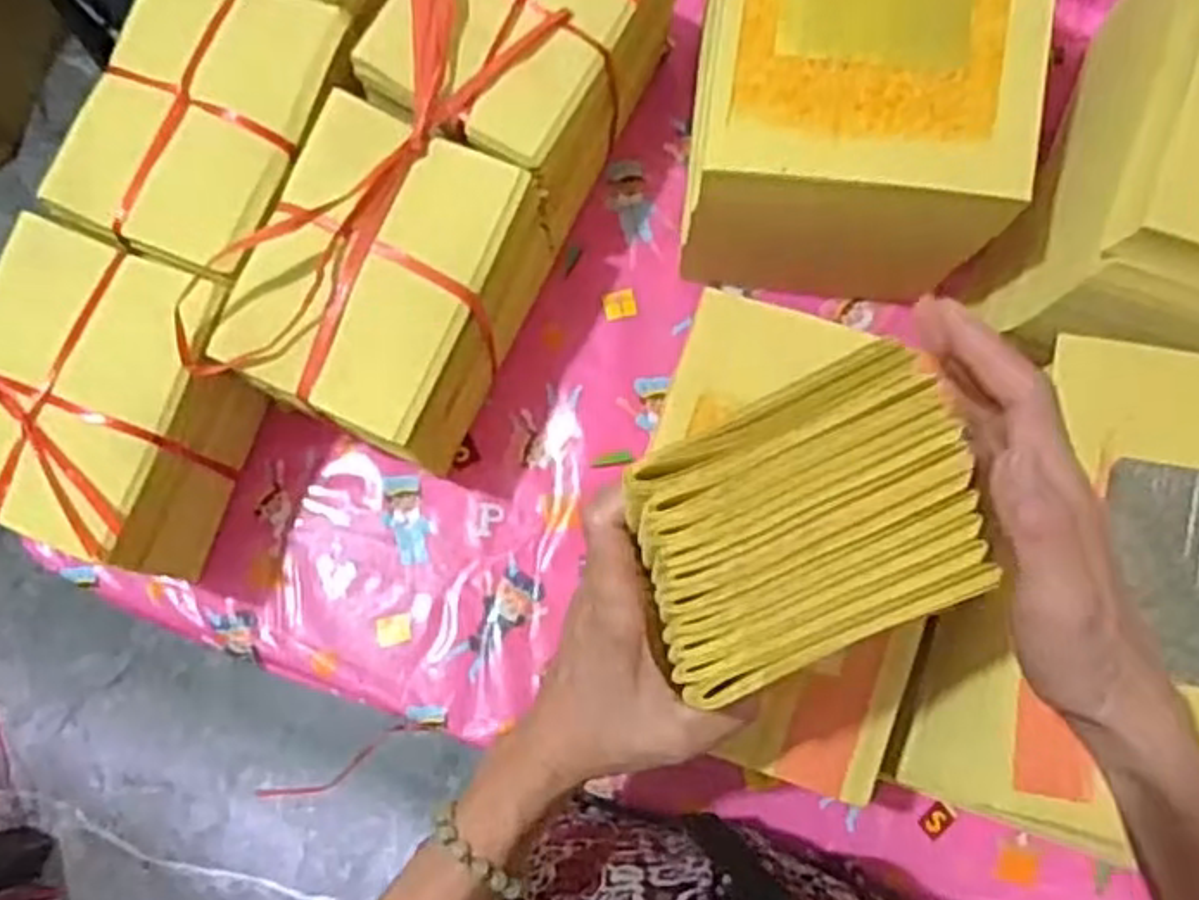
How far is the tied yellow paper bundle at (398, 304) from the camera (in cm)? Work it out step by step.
Endpoints: (455, 142), (319, 416)
Real span ≈ 18.3 cm
Apparent span = √((455 - 319)² + (416 - 142)²) = 306 px
Focal length ≈ 1030 px
Depth = focal length · real span / apparent span = 1030 · 18.3 / 306 = 61.6 cm
